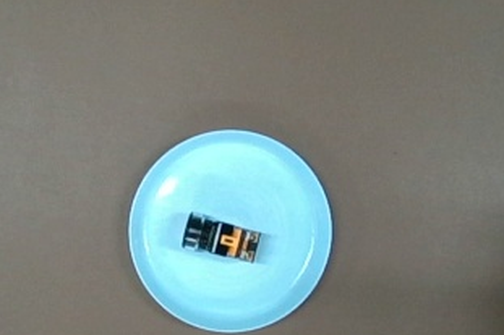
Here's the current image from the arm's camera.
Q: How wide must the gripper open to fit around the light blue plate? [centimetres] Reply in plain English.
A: I'd say 18.5 centimeters.
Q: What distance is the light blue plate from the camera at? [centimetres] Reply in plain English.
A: It's roughly 58.8 centimeters from the lens.
